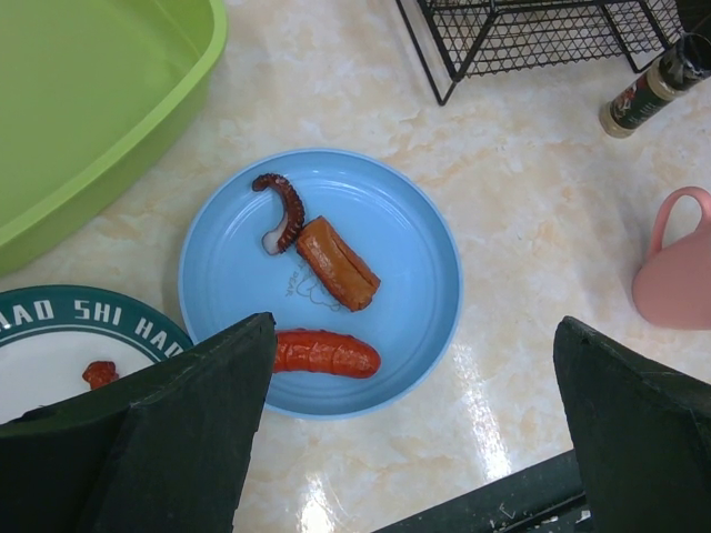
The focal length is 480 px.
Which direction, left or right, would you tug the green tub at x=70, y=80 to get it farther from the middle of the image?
Left.
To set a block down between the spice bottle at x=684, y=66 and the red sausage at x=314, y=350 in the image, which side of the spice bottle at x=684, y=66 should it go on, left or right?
Left.
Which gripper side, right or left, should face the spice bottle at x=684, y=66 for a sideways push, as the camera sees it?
Right.
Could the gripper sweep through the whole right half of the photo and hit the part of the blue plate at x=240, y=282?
No.
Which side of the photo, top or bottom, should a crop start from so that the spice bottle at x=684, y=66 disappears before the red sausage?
Top.
